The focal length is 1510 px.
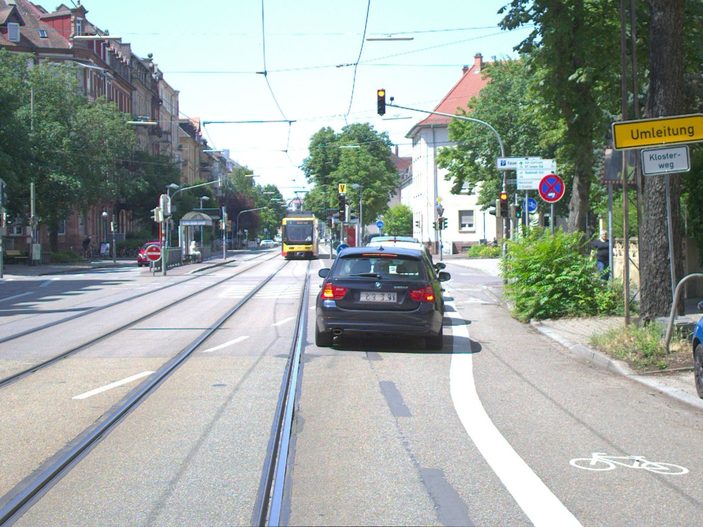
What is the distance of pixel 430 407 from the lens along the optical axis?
1355cm

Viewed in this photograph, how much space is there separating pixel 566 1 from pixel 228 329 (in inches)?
368

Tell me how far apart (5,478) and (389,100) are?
41207 mm

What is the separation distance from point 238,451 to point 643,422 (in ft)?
13.6

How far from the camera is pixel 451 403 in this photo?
1397 cm

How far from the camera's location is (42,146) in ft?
255

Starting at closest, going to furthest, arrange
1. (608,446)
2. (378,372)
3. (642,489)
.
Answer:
(642,489) → (608,446) → (378,372)

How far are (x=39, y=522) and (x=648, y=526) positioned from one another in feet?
10.7

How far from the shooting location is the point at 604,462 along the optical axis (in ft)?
34.5

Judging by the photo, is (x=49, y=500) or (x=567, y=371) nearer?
(x=49, y=500)

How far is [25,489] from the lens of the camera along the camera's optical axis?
30.2 feet

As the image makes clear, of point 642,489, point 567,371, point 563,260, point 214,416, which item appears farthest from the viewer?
point 563,260

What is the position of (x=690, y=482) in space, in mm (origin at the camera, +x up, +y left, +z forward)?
(-1419, -2205, 9809)

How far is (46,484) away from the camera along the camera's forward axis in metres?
9.31

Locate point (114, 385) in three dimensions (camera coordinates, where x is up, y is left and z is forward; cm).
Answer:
(-125, 244, 1553)

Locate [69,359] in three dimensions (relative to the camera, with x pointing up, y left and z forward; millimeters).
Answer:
(-1223, 3632, 19363)

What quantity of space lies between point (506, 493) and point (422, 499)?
0.57m

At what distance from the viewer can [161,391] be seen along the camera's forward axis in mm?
15350

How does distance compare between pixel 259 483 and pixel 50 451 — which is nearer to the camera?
pixel 259 483

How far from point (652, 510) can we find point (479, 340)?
47.8 ft

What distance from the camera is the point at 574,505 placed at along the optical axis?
870 cm

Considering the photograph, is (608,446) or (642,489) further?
(608,446)

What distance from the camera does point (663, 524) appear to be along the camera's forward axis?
8.31m
